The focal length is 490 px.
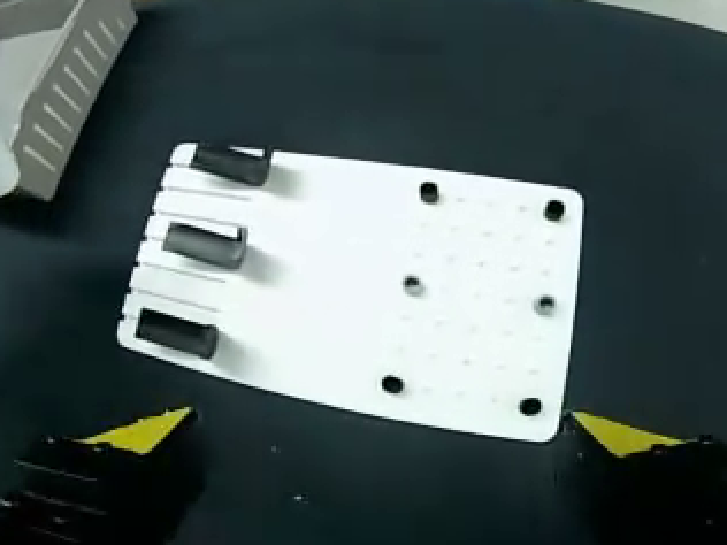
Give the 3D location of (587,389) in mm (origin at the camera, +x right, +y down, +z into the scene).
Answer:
(134, 73, 265)

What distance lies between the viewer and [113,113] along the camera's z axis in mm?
387

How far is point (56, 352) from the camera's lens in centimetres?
33.3

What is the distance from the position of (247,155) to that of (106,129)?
178 millimetres

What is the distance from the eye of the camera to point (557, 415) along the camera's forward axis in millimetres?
258

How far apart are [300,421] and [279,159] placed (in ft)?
0.582

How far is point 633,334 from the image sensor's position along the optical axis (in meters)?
0.268

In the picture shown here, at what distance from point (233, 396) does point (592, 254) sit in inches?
9.77

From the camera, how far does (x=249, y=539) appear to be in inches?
10.86

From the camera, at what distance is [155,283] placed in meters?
0.323

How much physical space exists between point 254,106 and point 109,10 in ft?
0.667

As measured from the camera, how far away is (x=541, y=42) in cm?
33.1

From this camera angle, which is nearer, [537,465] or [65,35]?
[537,465]

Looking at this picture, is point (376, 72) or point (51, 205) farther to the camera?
point (51, 205)

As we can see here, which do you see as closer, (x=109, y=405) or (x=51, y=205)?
(x=109, y=405)

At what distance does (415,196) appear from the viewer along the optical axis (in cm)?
30.6

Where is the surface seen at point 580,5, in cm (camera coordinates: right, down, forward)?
(18.4, -22.5, 33.6)
